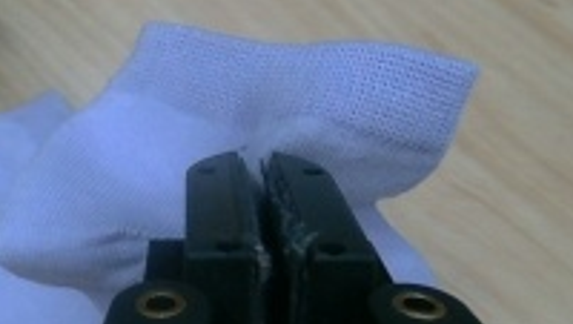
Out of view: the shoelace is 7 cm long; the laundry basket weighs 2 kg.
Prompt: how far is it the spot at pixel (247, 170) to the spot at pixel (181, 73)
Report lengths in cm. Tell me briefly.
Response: Best guess: 2.0 cm.

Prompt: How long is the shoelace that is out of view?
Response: The shoelace is 7 cm long.

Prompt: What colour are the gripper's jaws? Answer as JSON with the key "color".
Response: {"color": "black"}

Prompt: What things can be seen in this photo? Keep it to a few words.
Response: Sock fabric, gripper jaws, wood-grain surface

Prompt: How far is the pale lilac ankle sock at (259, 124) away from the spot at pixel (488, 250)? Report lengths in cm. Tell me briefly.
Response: Estimated: 14.4 cm.

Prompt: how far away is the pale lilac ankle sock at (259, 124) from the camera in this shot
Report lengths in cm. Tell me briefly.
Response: Close to 10.3 cm.

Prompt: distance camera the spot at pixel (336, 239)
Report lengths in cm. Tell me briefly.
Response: Roughly 7.6 cm from the viewpoint.

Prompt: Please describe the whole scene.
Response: A pale piece of clothing with a ribbed cuff, which looks like a short sock, lies on a light wood-grain surface. The two jaws of a gripper reach in from the bottom of the view, in front of the fabric. More pale fabric shows at the left edge.

